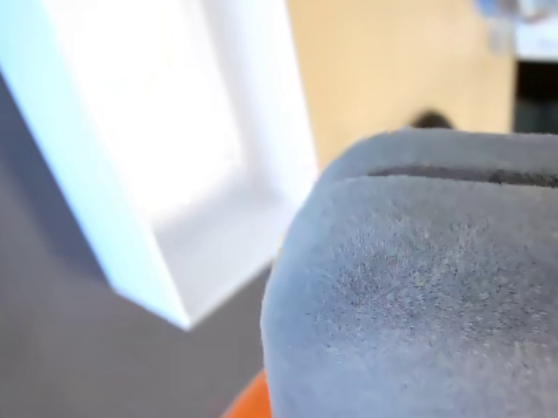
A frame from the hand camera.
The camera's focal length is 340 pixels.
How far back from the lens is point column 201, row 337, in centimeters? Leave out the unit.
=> 28.7
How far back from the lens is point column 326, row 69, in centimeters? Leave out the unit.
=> 30.6
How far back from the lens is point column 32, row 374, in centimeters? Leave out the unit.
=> 22.3
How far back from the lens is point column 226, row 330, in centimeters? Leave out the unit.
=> 30.1
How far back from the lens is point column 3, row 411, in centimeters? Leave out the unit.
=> 21.7
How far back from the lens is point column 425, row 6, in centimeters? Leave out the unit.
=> 36.3
